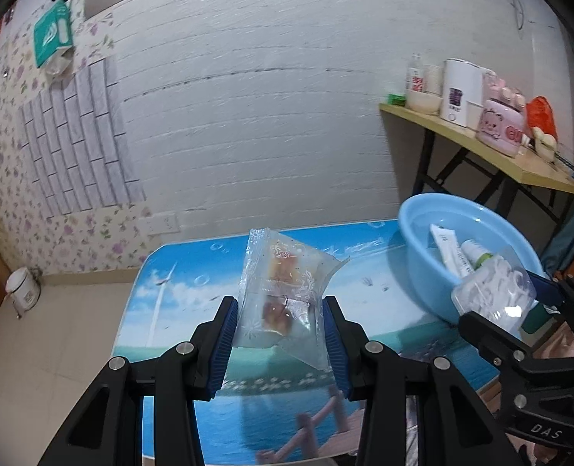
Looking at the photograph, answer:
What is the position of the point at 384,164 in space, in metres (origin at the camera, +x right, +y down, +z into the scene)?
(0.388, -0.273, 0.863)

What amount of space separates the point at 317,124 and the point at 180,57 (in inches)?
20.25

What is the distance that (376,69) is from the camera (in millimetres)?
633

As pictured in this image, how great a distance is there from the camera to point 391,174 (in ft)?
2.930

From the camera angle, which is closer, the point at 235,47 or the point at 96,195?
the point at 235,47

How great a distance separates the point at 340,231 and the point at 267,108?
1.661ft

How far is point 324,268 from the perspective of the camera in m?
0.144

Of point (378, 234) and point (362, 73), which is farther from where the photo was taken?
point (362, 73)

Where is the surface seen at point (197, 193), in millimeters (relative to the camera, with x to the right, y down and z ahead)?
(-331, -150, 833)

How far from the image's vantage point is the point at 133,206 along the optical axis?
2.670ft

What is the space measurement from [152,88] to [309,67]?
1.683ft

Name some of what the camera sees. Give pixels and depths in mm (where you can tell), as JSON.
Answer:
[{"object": "small white pot", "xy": [22, 289]}, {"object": "basin", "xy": [419, 250], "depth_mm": 232}, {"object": "clear snack packet", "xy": [284, 300]}, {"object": "floss box", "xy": [492, 289]}]

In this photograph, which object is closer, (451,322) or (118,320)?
(451,322)

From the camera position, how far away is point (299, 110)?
27.87 inches

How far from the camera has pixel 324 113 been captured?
0.721 metres

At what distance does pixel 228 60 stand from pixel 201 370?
31.00 inches

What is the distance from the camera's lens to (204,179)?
31.77 inches

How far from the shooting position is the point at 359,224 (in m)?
0.448
